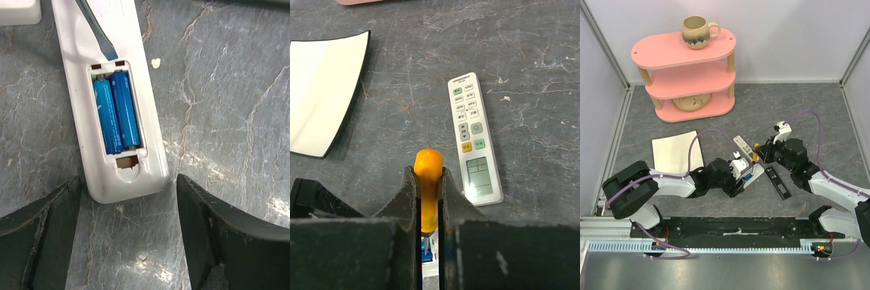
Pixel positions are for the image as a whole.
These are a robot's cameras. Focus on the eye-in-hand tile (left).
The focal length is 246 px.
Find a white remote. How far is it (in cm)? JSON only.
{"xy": [150, 136], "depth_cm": 14.2}
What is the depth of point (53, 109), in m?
0.15
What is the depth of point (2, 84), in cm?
14.9
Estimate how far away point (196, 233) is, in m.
0.10
